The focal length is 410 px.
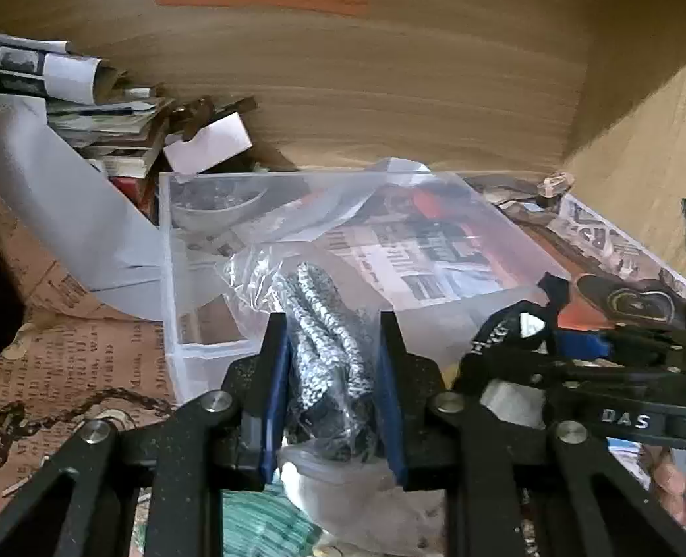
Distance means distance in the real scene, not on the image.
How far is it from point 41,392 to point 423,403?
0.238m

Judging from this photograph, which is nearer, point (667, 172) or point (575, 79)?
point (667, 172)

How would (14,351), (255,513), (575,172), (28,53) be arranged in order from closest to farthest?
(255,513), (28,53), (14,351), (575,172)

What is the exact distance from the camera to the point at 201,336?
255 millimetres

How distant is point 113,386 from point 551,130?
561 mm

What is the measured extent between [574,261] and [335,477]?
0.402 m

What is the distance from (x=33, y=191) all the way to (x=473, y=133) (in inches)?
18.01

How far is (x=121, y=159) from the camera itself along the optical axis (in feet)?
0.879

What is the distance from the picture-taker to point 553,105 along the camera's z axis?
17.47 inches

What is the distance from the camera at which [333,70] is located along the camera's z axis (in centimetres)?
36.6

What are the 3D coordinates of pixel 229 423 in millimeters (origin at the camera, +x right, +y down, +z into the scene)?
(-23, 30, 77)

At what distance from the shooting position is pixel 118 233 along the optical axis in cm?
27.7

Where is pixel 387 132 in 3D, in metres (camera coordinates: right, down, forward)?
(0.050, -0.160, 0.425)

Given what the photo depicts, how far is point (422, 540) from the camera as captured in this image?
0.139 m

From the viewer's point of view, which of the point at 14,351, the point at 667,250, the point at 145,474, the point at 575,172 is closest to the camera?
the point at 145,474

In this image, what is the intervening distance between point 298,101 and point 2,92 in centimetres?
28.1

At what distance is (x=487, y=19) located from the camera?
35.6 centimetres

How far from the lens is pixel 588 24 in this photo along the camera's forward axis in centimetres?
37.2

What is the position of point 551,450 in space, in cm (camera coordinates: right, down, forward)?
(4.0, 3.5, 6.7)

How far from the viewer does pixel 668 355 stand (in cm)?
16.4

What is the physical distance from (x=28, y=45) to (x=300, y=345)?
0.264 metres

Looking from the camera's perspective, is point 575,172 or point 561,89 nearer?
point 561,89

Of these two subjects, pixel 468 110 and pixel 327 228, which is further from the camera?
pixel 468 110
